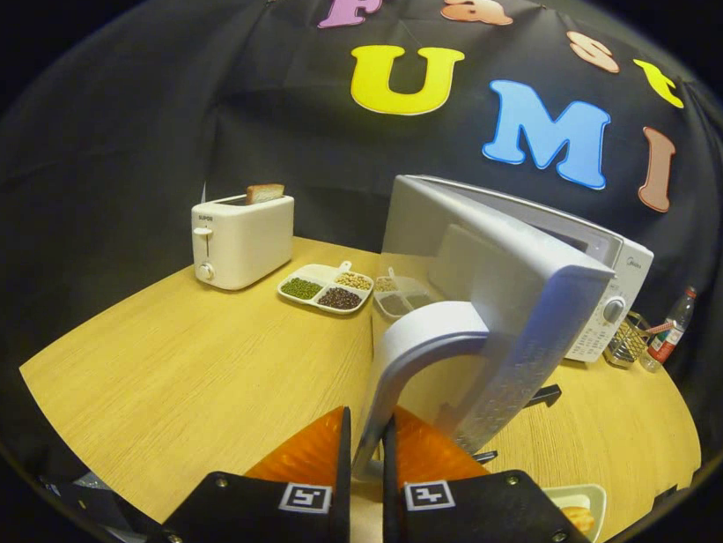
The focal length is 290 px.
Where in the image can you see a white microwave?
[603, 275]

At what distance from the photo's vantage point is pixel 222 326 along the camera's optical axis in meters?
0.38

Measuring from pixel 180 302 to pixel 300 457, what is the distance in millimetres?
438

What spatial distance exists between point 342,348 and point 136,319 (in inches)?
13.27

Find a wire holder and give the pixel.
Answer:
(627, 342)

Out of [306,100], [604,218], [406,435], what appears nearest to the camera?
[406,435]

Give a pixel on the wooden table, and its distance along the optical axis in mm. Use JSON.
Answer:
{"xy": [191, 383], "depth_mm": 262}

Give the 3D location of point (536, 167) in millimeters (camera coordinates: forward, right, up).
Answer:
(600, 445, 318)

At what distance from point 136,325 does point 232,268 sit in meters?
0.20

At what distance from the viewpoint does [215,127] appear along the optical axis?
0.75 metres

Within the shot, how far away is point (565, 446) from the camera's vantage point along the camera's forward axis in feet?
0.64

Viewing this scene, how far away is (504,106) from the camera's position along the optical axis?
56.6 centimetres

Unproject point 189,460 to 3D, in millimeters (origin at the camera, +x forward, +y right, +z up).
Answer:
(165, -155, -185)

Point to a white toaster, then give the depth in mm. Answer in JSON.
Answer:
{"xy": [242, 239], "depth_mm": 452}

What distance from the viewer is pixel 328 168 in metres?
0.76

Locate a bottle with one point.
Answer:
[671, 329]

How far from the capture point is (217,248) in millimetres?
433

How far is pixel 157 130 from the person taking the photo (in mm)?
550

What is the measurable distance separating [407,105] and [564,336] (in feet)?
2.56

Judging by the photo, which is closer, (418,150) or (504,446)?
(504,446)

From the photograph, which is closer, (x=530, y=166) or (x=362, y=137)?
(x=530, y=166)

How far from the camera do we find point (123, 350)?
0.28m
